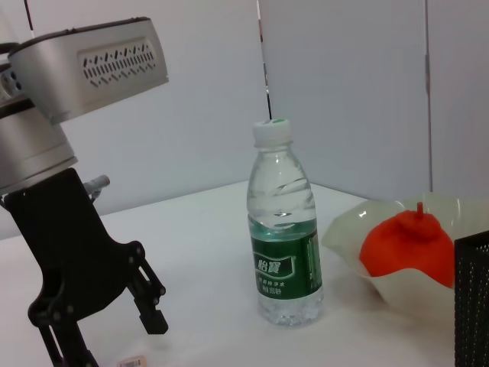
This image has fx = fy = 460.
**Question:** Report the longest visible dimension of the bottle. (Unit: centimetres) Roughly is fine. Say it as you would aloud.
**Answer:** eighteen centimetres

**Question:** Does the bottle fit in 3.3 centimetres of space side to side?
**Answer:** nope

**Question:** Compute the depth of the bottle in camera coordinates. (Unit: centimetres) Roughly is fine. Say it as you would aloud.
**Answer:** thirty-nine centimetres

